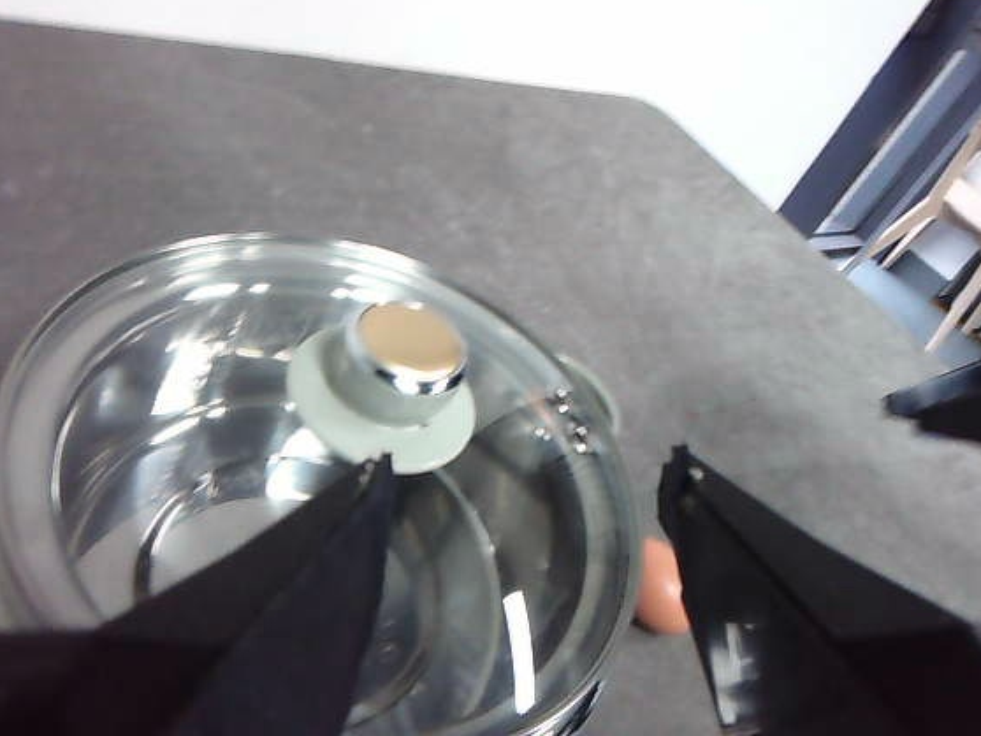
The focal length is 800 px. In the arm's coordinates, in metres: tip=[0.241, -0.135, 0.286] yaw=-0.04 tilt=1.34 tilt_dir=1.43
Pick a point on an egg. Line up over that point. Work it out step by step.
Egg: pixel (660, 612)
Spot straight below the gripper: below the picture
Error right in the picture ≈ 0.010 m
Error up in the picture ≈ -0.035 m, ignoring height (the point only appears above the landing spot because of the viewpoint)
Picture right, in the arm's axes = (cos(yaw), sin(yaw)) = (cos(-0.04), sin(-0.04)) = (0.999, -0.040)
Picture up, in the arm's axes = (-sin(yaw), cos(yaw)) = (0.040, 0.999)
Move = error right · picture right + error up · picture up = 0.010 · (0.999, -0.040) + (-0.035) · (0.040, 0.999) = (0.009, -0.035) m
New position = tip + move = (0.241, -0.135) + (0.009, -0.035) = (0.250, -0.170) m
Distance to move = √(0.009² + (-0.035)²) = 0.036 m
Lined up already (within 0.02 m)? 0.036 ≥ 0.02, so no
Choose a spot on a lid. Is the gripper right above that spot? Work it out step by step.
Lid: pixel (213, 376)
Spot straight below the gripper: below the picture
Error right in the picture ≈ -0.079 m
Error up in the picture ≈ 0.179 m
Picture right, in the arm's axes = (cos(yaw), sin(yaw)) = (cos(-0.04), sin(-0.04)) = (0.999, -0.040)
Picture up, in the arm's axes = (-sin(yaw), cos(yaw)) = (0.040, 0.999)
Move = error right · picture right + error up · picture up = -0.079 · (0.999, -0.040) + 0.179 · (0.040, 0.999) = (-0.072, 0.182) m
New position = tip + move = (0.241, -0.135) + (-0.072, 0.182) = (0.169, 0.047) m
Distance to move = √((-0.072)² + 0.182²) = 0.196 m
Lined up (within 0.02 m)? 0.196 ≥ 0.02, so no
